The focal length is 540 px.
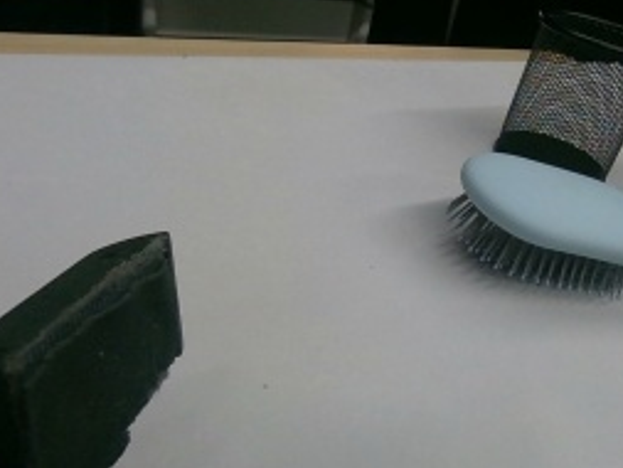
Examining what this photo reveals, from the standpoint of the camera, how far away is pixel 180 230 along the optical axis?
253mm

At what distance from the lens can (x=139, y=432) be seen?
172mm

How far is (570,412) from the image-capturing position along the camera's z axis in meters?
0.197

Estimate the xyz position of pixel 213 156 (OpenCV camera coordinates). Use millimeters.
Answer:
(-53, -44, 308)

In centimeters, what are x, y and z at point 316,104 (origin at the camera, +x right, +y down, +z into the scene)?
(0.5, -9.3, 38.5)

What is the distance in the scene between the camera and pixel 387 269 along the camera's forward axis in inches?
9.89

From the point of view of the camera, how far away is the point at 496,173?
0.812 feet

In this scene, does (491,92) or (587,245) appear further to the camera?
(491,92)

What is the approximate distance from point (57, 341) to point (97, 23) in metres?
1.466

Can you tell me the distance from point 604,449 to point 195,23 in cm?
173.9

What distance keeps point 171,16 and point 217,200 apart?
156.0 cm

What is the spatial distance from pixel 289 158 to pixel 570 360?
0.187 metres

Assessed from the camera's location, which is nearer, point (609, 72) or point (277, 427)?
point (277, 427)

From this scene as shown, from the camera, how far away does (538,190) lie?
24.2 cm

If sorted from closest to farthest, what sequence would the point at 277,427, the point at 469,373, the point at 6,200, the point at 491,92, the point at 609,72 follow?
the point at 277,427 → the point at 469,373 → the point at 6,200 → the point at 609,72 → the point at 491,92

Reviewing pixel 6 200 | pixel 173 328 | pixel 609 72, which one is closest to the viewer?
pixel 173 328

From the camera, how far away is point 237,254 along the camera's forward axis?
245 mm

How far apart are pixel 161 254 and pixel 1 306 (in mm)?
148

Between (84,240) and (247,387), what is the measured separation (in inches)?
3.97

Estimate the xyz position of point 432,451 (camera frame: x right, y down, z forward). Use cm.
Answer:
(4.1, 7.3, 17.8)

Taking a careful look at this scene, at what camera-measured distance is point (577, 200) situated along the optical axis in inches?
9.66

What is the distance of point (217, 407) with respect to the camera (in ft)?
0.600

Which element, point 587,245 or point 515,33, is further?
point 515,33
